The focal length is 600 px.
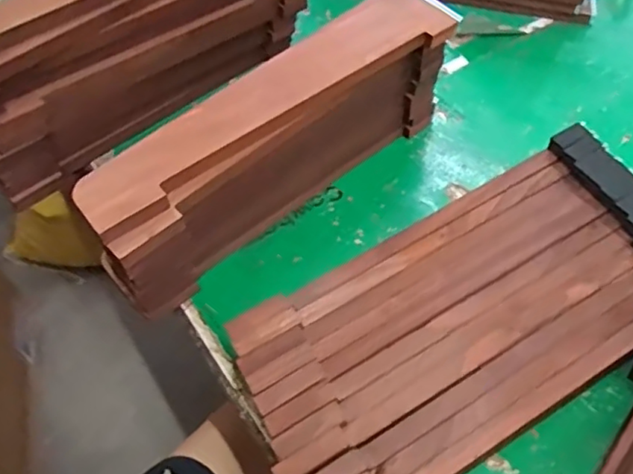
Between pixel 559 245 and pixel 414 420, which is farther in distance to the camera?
pixel 559 245

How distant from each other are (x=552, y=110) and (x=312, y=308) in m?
0.378

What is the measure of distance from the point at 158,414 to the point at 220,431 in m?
0.543

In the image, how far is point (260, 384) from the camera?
42.4 centimetres

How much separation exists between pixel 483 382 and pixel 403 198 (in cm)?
22.1

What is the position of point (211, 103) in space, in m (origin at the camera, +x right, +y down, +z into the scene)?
(-0.081, -0.104, 0.463)

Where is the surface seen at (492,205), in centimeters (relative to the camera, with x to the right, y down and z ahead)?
(14.7, -2.7, 49.4)

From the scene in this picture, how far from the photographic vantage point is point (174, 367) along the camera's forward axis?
1.218 m

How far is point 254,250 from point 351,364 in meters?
0.165

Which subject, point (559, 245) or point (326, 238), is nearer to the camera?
point (559, 245)

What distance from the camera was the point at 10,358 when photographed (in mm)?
1077

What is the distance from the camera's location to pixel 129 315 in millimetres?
1249

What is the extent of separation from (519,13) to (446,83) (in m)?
0.172

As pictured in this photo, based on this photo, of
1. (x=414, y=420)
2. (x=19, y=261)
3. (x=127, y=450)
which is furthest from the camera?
(x=19, y=261)

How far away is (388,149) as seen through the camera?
0.614m

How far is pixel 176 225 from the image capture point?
42.5 centimetres

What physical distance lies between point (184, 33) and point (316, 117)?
0.683 ft

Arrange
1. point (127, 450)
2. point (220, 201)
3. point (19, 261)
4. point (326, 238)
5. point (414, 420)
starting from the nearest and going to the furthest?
point (414, 420) < point (220, 201) < point (326, 238) < point (127, 450) < point (19, 261)

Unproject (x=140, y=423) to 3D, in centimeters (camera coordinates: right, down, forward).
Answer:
(-33.2, 35.3, 114.2)

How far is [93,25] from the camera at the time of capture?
545 mm

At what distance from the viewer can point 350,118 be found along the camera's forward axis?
1.730 feet

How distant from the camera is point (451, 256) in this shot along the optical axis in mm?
474

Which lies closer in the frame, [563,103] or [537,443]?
[537,443]
